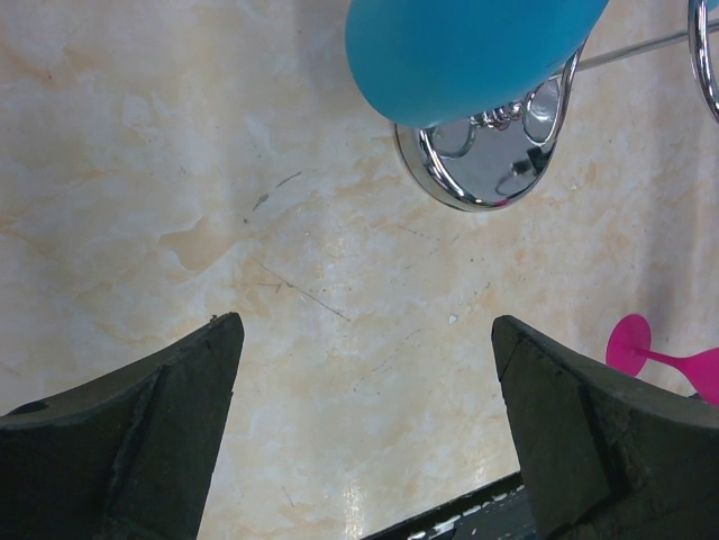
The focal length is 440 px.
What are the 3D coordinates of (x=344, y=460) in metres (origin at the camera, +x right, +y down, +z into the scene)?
(-0.016, 0.141, 0.325)

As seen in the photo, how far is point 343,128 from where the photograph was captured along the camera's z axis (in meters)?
0.289

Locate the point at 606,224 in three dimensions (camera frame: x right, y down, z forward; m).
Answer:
(0.233, -0.045, 0.422)

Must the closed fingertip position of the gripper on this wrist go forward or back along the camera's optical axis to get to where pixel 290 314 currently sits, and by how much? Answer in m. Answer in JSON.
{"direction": "forward", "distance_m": 0.141}

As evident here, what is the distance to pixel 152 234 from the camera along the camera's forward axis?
0.246 meters

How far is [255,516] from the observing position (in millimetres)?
299

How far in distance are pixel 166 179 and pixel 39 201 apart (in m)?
0.062

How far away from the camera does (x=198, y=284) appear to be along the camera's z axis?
0.261 metres

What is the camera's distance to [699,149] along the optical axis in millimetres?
476

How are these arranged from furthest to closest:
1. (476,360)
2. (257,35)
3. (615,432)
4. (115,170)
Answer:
(476,360) > (257,35) > (115,170) > (615,432)

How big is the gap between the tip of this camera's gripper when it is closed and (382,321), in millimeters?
175

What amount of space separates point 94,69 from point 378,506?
1.144 feet

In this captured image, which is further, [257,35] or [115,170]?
[257,35]

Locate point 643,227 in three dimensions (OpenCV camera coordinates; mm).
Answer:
(287, -44, 449)

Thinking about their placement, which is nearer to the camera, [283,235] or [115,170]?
[115,170]

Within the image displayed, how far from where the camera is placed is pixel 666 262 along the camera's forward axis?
477mm

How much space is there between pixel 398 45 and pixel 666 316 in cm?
47.8

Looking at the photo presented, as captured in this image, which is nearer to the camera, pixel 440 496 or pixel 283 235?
pixel 283 235

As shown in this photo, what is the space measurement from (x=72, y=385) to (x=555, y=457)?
0.815 feet

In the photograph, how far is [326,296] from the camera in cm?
30.0

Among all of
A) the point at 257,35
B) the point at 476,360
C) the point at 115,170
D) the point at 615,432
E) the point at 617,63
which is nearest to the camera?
the point at 615,432

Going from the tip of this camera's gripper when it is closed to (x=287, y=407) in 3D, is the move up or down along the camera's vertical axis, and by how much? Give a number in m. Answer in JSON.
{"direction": "down", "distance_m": 0.074}

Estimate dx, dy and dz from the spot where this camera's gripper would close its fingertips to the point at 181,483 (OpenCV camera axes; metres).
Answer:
(-0.044, 0.031, -0.046)

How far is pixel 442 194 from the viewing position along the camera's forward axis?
31.9 centimetres

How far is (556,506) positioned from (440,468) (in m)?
0.293

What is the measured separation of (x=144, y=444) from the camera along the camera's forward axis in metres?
0.086

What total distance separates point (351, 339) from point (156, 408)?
0.740 ft
